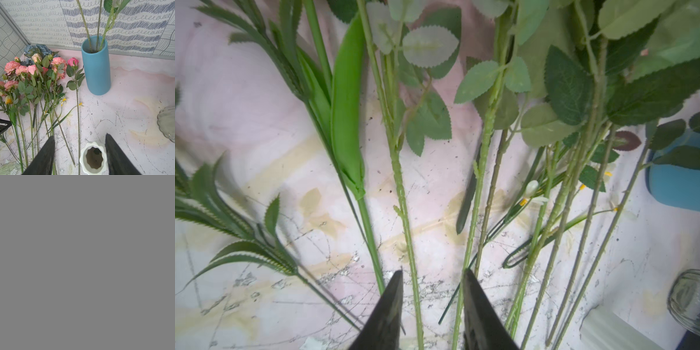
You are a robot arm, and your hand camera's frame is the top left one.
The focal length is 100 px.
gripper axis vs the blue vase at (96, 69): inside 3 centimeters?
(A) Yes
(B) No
B
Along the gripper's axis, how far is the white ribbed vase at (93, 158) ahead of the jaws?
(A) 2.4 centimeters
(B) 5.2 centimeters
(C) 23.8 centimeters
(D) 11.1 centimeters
B
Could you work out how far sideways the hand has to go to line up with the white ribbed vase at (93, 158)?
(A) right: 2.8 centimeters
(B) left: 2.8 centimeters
A
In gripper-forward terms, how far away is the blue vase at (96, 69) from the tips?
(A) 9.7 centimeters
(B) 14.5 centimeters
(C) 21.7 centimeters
C
